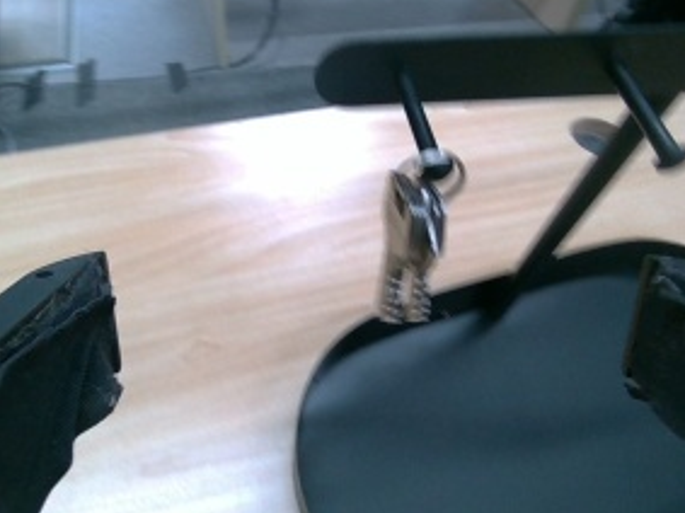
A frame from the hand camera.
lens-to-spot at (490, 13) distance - 1.999 m.
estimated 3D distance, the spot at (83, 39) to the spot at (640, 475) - 1.800 m.
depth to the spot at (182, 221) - 0.343 m.
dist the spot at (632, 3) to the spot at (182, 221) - 1.563 m.
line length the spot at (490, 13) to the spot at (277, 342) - 2.040 m.
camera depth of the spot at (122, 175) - 0.363 m.
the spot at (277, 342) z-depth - 0.297 m.
